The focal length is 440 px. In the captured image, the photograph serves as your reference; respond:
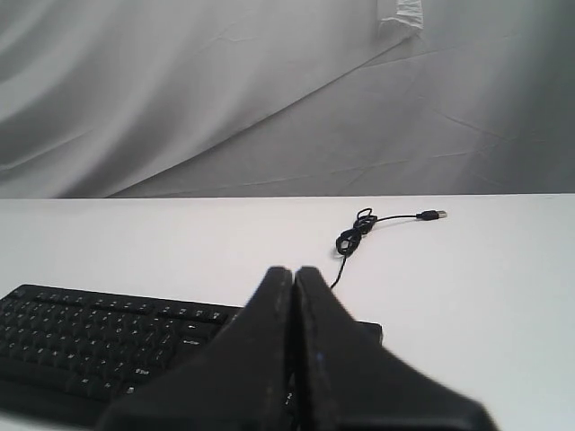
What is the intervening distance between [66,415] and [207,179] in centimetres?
90.0

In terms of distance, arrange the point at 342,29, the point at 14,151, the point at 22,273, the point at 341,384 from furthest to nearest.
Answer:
the point at 14,151
the point at 342,29
the point at 22,273
the point at 341,384

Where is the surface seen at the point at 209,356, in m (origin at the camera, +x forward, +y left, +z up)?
(0.071, 0.012, -0.025)

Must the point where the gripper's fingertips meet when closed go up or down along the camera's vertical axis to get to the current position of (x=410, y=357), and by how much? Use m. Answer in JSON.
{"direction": "down", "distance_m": 0.104}

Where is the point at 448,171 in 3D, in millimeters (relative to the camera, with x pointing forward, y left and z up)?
(1127, -410, 66)

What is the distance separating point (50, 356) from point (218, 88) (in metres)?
0.793

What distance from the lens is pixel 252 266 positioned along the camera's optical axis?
0.549m

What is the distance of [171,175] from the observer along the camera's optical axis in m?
1.230

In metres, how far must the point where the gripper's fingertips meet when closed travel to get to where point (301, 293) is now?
0.025

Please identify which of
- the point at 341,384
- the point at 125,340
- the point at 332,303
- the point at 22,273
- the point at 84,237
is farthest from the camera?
the point at 84,237

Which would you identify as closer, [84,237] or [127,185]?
[84,237]

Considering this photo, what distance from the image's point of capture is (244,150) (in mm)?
1177

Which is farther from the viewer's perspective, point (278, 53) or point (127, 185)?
point (127, 185)

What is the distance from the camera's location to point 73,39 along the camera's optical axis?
104.9cm

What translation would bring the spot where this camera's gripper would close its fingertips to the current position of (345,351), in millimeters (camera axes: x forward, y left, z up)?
(-46, -8, 8)

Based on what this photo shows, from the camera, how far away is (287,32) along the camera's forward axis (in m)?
1.020

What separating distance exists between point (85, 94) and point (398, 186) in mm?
824

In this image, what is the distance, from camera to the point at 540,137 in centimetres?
104.7

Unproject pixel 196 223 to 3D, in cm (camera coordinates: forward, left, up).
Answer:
(68.9, 14.1, -3.9)

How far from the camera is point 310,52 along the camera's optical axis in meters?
1.036

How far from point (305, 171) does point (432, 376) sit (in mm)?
852

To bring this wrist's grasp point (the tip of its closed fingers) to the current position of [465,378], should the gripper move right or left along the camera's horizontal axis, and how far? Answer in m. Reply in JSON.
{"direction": "right", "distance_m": 0.142}

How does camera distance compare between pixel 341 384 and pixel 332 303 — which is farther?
pixel 332 303

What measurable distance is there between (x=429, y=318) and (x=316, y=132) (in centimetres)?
76.3

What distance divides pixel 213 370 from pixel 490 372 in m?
0.361

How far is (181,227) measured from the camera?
682 millimetres

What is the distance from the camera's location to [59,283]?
1.875 feet
